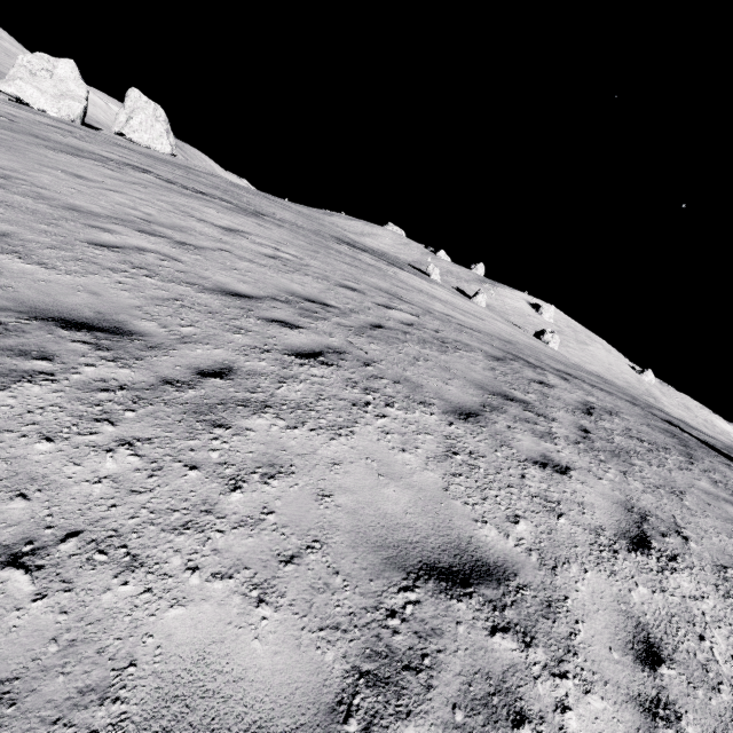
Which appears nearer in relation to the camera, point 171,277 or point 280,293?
point 171,277

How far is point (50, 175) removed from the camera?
29.2 feet

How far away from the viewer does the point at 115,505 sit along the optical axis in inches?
85.0

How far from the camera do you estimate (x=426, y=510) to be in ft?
9.80

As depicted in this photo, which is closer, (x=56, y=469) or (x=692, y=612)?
(x=56, y=469)

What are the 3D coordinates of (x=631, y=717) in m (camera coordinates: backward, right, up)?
(-2.10, 1.52, -2.01)

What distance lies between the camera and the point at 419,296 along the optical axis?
13.7 metres

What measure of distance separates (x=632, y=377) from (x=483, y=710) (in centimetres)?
8110

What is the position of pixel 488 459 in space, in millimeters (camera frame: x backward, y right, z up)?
(-3979, 1324, -1013)

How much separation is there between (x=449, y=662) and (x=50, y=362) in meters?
3.66

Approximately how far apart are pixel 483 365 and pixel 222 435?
5.80m

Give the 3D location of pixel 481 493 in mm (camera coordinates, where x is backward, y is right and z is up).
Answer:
(-3432, 1078, -1185)

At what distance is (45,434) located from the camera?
243cm

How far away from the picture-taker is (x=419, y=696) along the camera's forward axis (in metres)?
1.83

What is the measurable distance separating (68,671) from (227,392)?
7.32 feet

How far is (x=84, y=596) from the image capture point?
68.1 inches

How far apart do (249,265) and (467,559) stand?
24.0 feet

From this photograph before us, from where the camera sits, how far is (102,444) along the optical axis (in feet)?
8.21

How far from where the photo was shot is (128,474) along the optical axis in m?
2.37

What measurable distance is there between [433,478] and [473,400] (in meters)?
2.33

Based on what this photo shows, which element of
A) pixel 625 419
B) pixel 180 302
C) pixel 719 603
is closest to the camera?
pixel 719 603

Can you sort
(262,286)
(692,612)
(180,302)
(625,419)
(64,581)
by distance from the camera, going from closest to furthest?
(64,581), (692,612), (180,302), (262,286), (625,419)

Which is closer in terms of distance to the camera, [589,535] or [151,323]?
[589,535]
